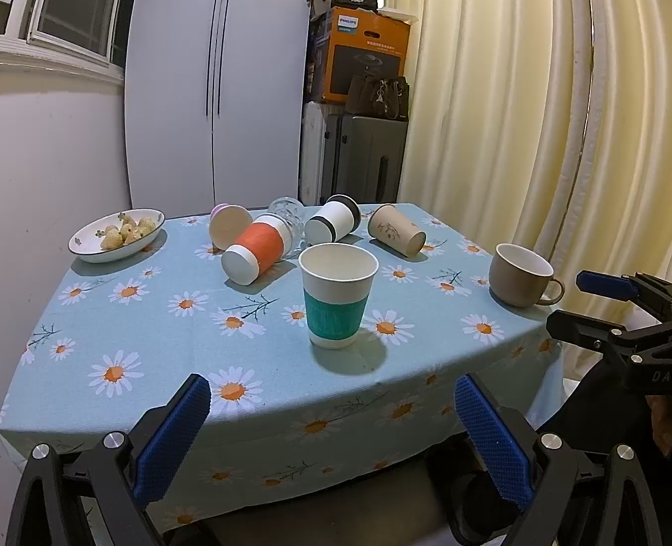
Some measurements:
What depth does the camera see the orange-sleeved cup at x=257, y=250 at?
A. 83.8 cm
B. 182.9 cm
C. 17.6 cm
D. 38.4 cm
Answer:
D
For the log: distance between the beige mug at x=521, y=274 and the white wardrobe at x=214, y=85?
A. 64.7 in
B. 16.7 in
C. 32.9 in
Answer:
A
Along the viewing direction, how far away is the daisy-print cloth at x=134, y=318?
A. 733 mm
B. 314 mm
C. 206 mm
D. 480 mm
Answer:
B
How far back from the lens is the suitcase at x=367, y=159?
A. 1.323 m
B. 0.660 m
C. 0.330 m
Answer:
A
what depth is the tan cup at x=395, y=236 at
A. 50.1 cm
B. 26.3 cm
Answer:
A
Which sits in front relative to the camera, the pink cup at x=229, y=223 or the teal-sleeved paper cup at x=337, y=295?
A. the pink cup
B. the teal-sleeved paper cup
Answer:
B
